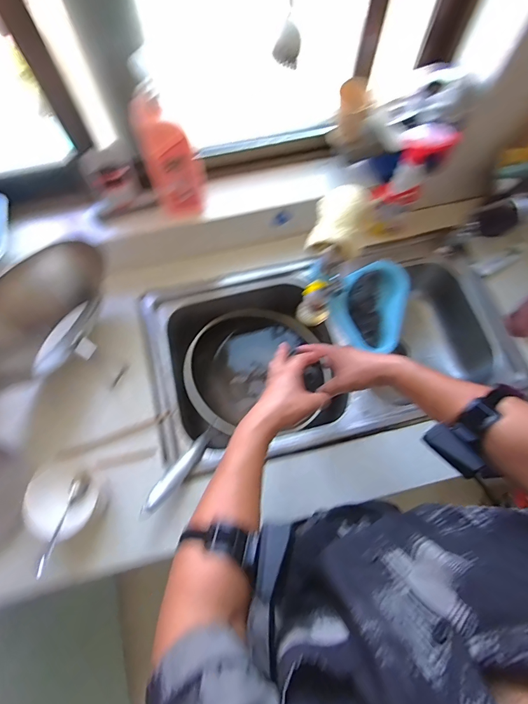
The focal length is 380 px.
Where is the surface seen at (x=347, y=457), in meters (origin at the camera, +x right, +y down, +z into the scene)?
(0.164, 0.208, 0.751)

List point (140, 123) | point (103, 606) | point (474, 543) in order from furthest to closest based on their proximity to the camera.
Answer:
point (103, 606) > point (140, 123) > point (474, 543)

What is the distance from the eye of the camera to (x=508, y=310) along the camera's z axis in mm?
841

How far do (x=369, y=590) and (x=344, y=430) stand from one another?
45.2cm

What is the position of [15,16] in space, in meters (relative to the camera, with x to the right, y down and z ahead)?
(-0.331, -0.447, 0.506)

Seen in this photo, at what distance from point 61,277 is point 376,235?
68.5 cm

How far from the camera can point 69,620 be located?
95.9 centimetres

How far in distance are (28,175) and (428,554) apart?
83.8 centimetres

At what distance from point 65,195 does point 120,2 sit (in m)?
0.324

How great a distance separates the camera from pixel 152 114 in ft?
1.985

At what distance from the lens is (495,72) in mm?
655

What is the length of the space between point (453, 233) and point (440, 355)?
29.4 cm

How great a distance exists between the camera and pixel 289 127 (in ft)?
2.392

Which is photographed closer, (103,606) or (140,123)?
(140,123)

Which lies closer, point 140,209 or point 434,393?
point 434,393

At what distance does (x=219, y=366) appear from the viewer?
0.919 meters

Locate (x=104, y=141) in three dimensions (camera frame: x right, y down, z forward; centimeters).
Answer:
(-29.4, -38.6, 69.7)

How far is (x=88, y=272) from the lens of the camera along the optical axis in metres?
0.665

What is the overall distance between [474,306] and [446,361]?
154 millimetres

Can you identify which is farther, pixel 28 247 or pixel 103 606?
pixel 103 606

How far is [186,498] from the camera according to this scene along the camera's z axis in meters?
0.722

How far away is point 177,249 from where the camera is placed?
856 mm

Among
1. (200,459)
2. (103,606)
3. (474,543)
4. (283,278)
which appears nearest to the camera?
(474,543)
